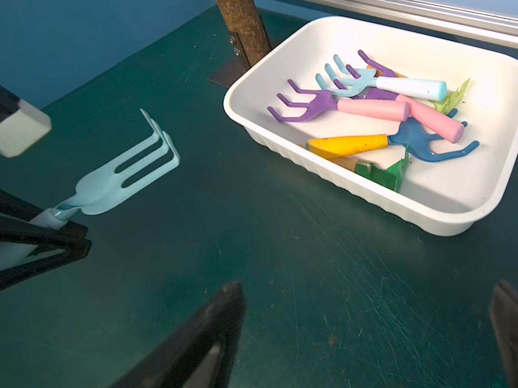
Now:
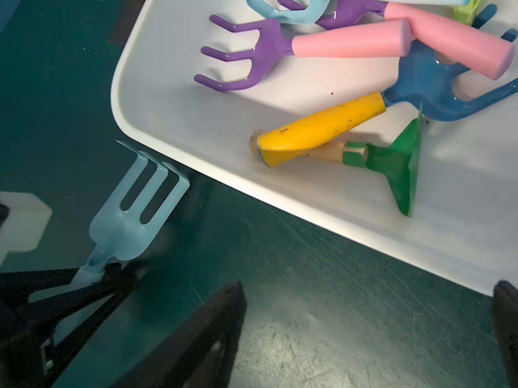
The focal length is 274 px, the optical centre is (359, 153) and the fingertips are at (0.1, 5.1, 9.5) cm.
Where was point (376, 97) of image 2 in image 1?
[384, 136]
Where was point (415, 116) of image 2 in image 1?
[402, 157]
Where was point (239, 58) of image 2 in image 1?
[297, 106]
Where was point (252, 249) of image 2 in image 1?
[272, 220]
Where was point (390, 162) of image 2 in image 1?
[384, 177]
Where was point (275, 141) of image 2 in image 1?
[318, 143]
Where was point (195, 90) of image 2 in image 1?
[264, 115]
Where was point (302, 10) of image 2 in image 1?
[345, 90]
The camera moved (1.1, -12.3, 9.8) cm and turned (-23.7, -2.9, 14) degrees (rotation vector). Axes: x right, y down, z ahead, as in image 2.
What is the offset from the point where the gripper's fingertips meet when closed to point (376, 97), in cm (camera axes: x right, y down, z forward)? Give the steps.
Match in image 1: (384, 136)
Lens distortion: small
Without the rotation = (384, 136) rotated by (23.7, 2.9, -14) degrees = (381, 4)
Shift in y = 4 − 97 = -93 px
Pixels from centre = 4 − 153 = -149 px
Depth = (focal length × move down − pixels from centre × move ahead) / shift = (274 × (-12.3) − (-149) × 9.8) / (-93) = (-3370.2 − (-1460.2)) / (-93) = -1910 / (-93) = 20.5 cm
Right of the camera ≈ 1.3 cm
Down from the camera ≈ -3.9 cm
From the fingertips = (right, down, depth) − fingertips = (1.3, -3.9, 20.5) − (0.1, 5.1, 9.5) = (1.2, -9.0, 11.0) cm
Between the fingers? no
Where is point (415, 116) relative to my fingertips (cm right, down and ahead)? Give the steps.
Match in image 1: (402, 157)
Lens distortion: small
Without the rotation = (402, 157) rotated by (23.7, 2.9, -14) degrees = (406, 24)
Shift in y = 24 − 116 = -92 px
Pixels from centre = 24 − 153 = -129 px
Depth = (focal length × move down − pixels from centre × move ahead) / shift = (274 × (-12.3) − (-129) × 9.8) / (-92) = (-3370.2 − (-1264.2)) / (-92) = -2106 / (-92) = 22.9 cm
Right of the camera ≈ 4.6 cm
Down from the camera ≈ -2.8 cm
From the fingertips = (right, down, depth) − fingertips = (4.6, -2.8, 22.9) − (0.1, 5.1, 9.5) = (4.5, -7.9, 13.4) cm
Between the fingers? no
